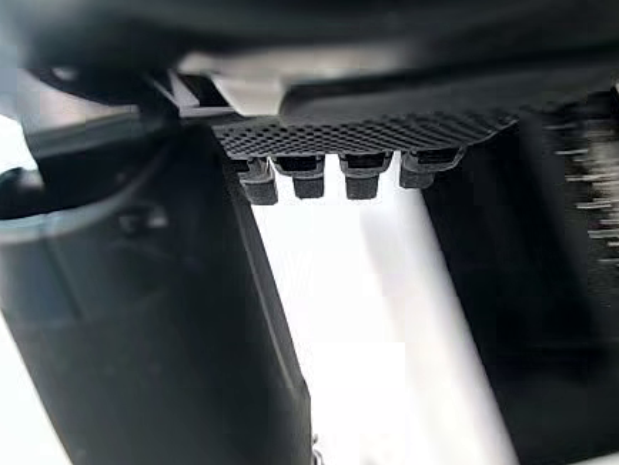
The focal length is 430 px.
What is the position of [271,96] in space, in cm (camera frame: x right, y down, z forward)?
(-0.5, -1.7, 5.6)

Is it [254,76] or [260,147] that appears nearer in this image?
[254,76]

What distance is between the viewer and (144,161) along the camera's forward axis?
0.162ft

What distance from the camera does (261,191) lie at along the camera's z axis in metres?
0.143

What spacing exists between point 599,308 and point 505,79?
256 mm

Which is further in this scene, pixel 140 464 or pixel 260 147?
pixel 260 147

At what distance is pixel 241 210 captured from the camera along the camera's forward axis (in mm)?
62

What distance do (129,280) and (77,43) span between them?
0.081 ft

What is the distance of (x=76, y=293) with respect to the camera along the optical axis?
0.046 m

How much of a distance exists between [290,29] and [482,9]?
1.9 centimetres

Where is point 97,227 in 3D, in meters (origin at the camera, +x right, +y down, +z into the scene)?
(-0.022, 0.000, 0.046)

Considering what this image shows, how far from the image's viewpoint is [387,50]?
0.157 ft

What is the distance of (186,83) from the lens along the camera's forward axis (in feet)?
0.175

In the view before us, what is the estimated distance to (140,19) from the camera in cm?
4.5

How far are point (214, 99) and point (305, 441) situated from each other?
0.056 metres

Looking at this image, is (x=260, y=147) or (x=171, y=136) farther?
(x=260, y=147)

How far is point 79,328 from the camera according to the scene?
4.7 centimetres

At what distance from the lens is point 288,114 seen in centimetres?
6.1

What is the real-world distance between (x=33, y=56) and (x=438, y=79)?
0.145 ft

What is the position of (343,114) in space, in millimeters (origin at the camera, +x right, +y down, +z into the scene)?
(5, -16, 60)
